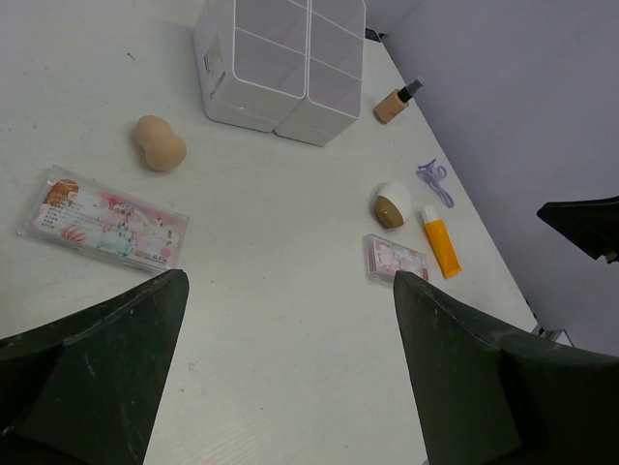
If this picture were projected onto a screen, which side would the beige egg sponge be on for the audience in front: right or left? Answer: left
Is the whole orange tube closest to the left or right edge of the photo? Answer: right
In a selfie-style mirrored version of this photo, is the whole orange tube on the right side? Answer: no
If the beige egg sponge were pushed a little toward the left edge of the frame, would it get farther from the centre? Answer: yes
